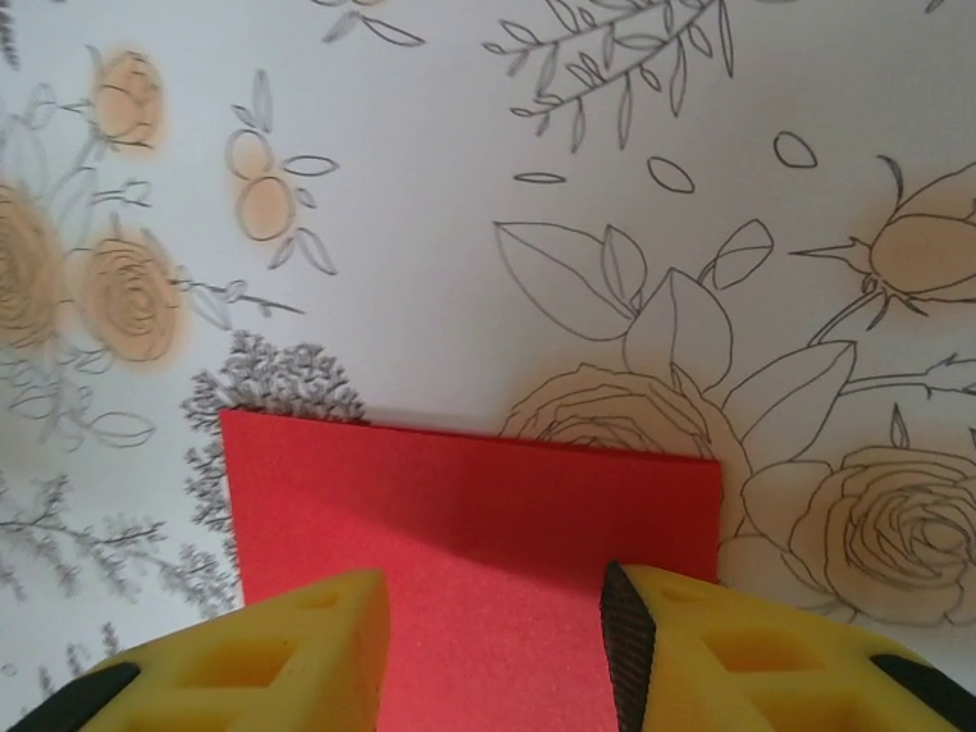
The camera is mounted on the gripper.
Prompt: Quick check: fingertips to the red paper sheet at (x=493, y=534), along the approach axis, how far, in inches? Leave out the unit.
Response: 0.5

